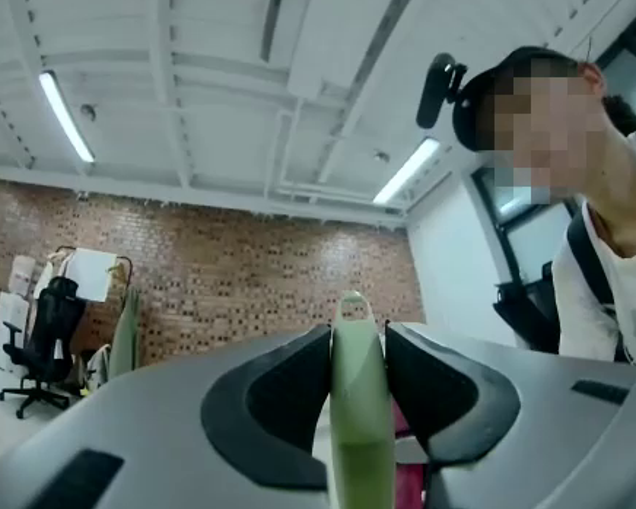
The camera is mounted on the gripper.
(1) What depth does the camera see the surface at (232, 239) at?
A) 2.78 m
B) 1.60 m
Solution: A)
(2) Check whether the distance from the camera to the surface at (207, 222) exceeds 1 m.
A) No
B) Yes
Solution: B)
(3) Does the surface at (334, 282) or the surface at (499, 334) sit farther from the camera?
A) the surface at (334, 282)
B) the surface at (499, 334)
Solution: A)
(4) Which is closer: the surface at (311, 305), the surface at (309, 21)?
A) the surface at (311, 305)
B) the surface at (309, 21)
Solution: B)
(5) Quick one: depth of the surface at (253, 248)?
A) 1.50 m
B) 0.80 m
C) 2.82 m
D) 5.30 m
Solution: C)
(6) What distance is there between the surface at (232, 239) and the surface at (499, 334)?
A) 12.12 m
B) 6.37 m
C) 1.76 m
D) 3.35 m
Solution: D)
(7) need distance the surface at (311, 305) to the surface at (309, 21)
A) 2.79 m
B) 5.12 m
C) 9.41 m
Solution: A)
